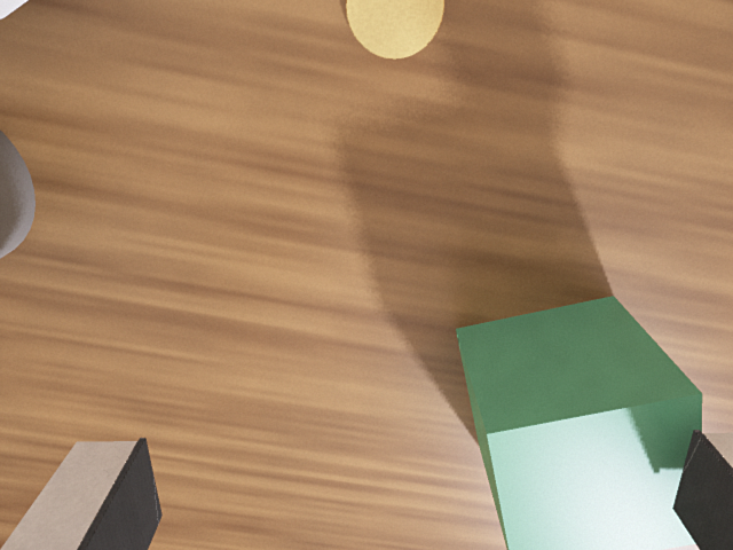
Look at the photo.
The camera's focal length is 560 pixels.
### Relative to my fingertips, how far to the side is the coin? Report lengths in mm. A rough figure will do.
Looks like 4 mm to the left.

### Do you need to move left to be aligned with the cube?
No.

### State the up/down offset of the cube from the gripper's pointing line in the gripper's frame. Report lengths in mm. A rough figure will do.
Jog 8 mm up.

